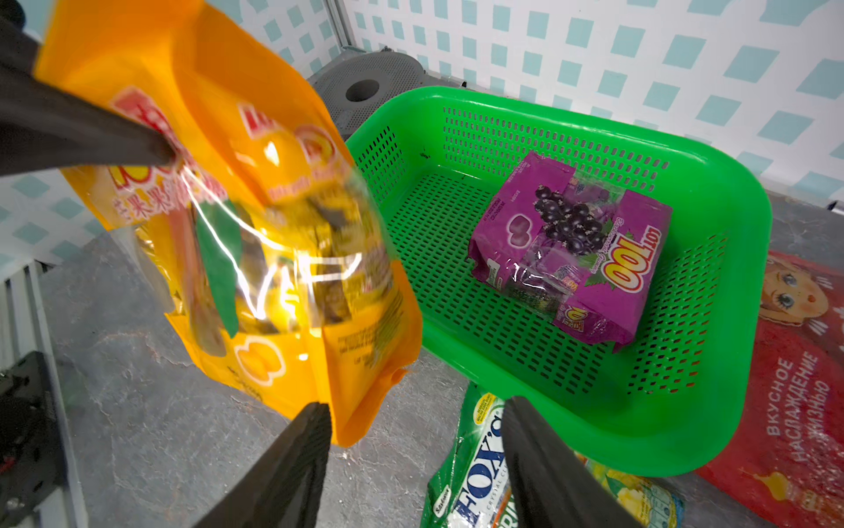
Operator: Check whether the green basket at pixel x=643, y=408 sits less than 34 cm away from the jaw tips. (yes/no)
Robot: Yes
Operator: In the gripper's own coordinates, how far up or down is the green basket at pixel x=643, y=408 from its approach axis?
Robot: 10.5 cm down
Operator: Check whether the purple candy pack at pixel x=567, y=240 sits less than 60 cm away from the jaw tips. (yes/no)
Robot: Yes
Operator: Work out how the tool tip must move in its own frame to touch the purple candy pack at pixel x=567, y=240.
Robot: 14.0 cm right / 2.3 cm down / 19.3 cm forward
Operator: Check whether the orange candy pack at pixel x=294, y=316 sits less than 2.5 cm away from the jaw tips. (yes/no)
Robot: No
